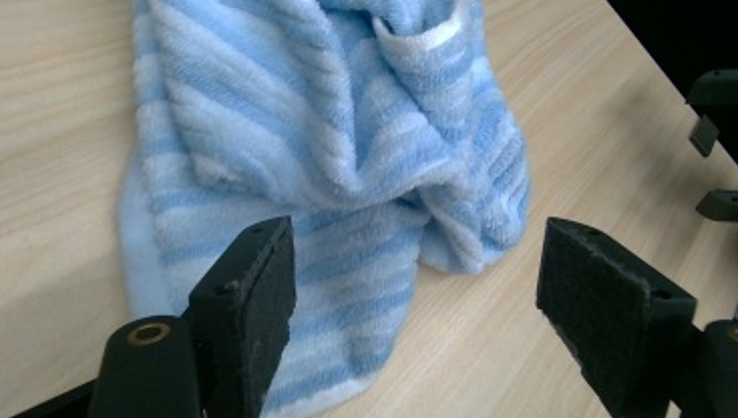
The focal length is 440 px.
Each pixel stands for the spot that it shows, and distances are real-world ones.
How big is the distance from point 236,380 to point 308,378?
88 millimetres

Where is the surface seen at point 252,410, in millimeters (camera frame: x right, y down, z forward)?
(-19, 34, 72)

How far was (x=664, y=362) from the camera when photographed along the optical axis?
0.222 feet

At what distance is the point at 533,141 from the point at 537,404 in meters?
0.148

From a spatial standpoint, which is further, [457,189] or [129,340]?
[457,189]

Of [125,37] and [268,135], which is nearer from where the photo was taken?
[268,135]

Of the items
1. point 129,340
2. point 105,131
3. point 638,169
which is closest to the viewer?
point 129,340

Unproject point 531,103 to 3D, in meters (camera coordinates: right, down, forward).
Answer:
(0.103, -0.067, 0.274)

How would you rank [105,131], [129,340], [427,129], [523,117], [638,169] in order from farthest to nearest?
[638,169] → [523,117] → [105,131] → [427,129] → [129,340]

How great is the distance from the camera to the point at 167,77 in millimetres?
145

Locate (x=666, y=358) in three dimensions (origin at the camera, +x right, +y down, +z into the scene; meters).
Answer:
(0.048, 0.024, 0.068)

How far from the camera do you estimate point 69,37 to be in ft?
0.540

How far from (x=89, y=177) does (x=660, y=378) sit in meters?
0.168

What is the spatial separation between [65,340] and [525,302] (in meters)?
0.186

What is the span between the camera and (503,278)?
0.211 meters

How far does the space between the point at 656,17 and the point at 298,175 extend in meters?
0.456

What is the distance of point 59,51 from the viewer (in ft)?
0.529

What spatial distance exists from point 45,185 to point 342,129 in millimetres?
99

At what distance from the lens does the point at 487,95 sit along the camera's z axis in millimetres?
168

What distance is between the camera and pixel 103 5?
17.5cm

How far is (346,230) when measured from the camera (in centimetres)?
15.8

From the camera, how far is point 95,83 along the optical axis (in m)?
0.163
